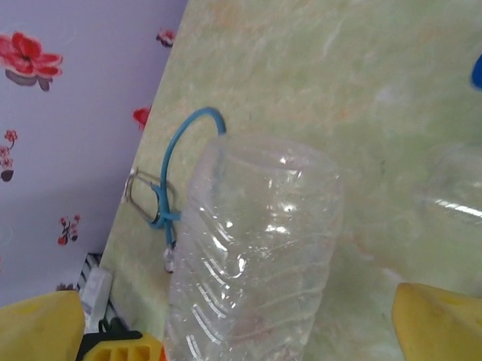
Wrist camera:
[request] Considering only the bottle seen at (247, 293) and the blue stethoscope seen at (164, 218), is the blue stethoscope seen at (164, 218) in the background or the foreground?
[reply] The background.
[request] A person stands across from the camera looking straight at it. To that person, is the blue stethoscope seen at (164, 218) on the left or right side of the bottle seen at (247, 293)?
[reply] Right.
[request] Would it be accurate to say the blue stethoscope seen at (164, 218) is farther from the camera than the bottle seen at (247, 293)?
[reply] Yes.
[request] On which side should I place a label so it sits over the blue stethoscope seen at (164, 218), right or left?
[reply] Left.
